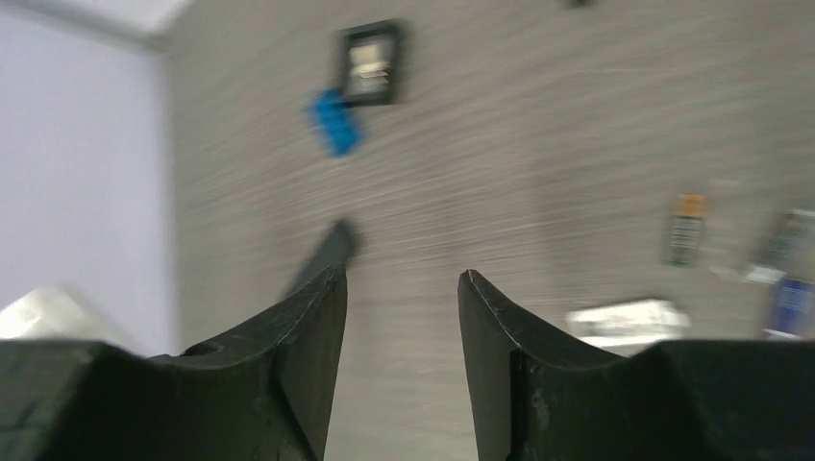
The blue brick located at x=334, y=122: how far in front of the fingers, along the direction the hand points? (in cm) 25.1cm
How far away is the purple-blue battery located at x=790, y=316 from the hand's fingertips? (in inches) 7.9in
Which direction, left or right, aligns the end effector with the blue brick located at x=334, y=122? left
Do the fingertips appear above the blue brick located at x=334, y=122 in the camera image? no
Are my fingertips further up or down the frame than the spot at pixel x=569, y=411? up
